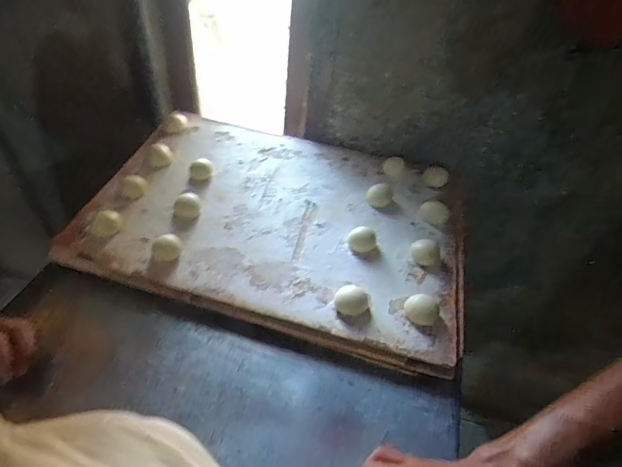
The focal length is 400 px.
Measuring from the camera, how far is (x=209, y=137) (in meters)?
0.831

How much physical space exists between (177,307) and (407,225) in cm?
39.3

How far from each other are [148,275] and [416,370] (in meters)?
0.396

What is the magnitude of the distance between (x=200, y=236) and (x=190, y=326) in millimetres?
147

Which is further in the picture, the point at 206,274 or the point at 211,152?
the point at 211,152

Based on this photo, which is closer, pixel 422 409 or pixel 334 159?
pixel 422 409

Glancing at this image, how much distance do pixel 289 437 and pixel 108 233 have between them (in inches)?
15.66

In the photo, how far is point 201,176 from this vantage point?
70.3 centimetres

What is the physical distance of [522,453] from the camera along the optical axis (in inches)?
16.11

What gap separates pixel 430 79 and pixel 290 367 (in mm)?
517

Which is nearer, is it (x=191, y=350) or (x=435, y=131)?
(x=191, y=350)

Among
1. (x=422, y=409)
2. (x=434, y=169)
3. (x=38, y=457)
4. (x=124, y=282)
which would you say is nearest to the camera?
(x=38, y=457)

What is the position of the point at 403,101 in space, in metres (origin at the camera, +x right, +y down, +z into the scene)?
(0.168, -0.242, 0.753)

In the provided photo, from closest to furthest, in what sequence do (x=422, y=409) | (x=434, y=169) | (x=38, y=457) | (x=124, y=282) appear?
(x=38, y=457), (x=422, y=409), (x=124, y=282), (x=434, y=169)

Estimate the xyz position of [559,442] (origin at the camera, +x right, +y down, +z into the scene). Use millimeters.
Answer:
(240, 202, 412)

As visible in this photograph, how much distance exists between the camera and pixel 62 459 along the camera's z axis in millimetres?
399

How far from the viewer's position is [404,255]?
0.639 m

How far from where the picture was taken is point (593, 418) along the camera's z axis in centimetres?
41.1

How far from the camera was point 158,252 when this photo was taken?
0.590 meters

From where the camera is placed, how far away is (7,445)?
15.69 inches

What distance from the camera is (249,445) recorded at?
450 millimetres

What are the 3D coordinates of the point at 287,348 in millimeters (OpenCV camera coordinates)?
(-32, 155, 543)

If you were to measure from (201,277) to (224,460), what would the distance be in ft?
0.792
